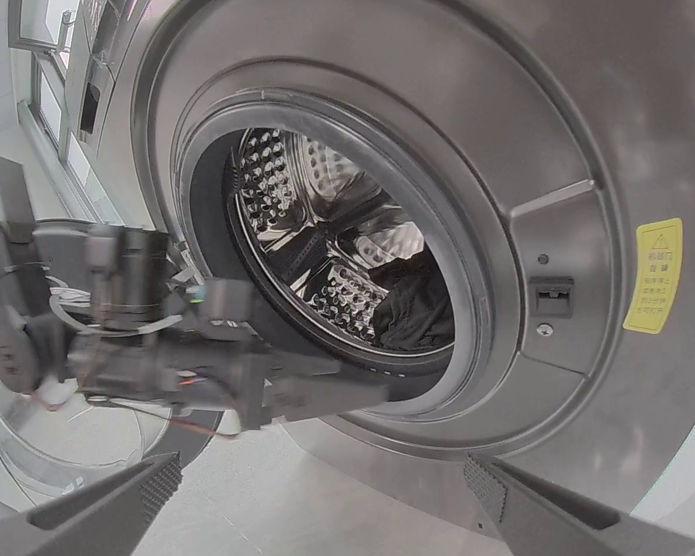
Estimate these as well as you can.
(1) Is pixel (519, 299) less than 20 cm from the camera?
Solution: yep
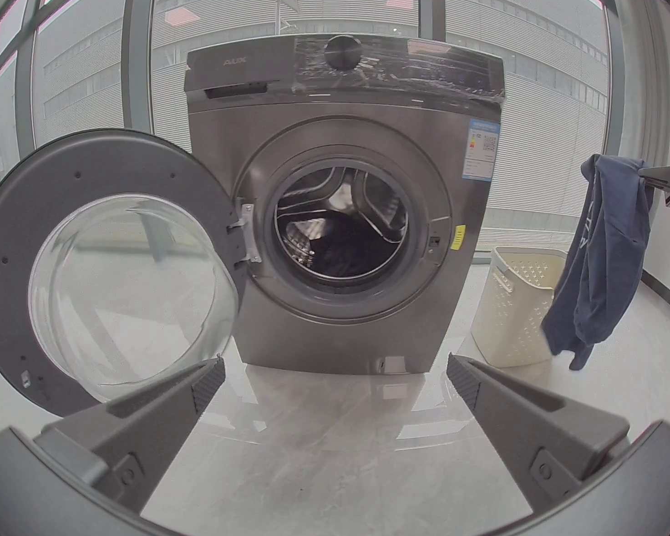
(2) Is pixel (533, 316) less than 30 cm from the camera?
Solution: nope
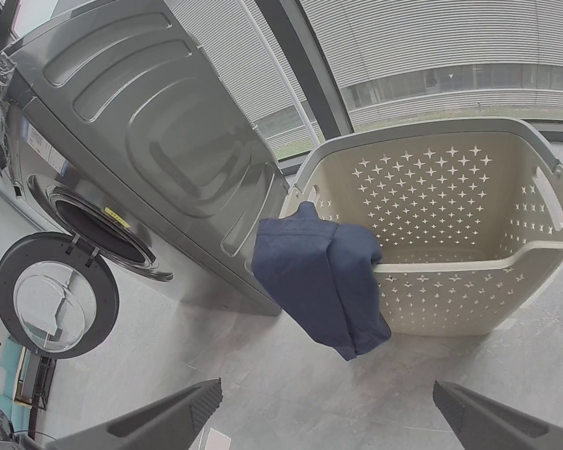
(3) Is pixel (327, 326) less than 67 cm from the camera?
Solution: yep
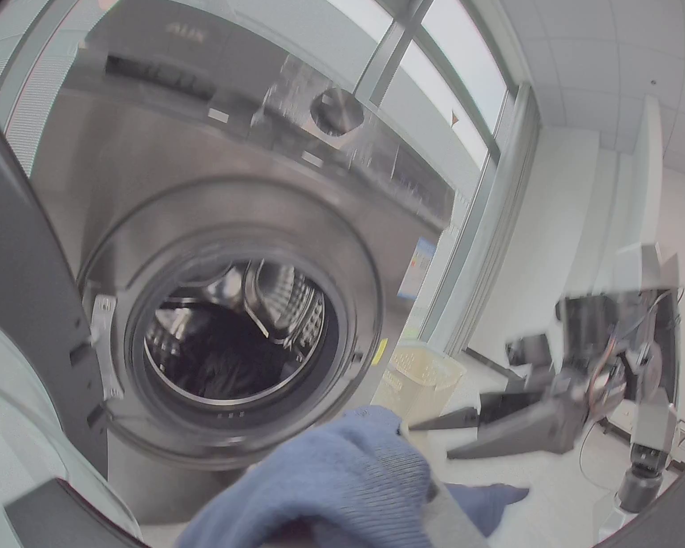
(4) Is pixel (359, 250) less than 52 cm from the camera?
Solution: yep
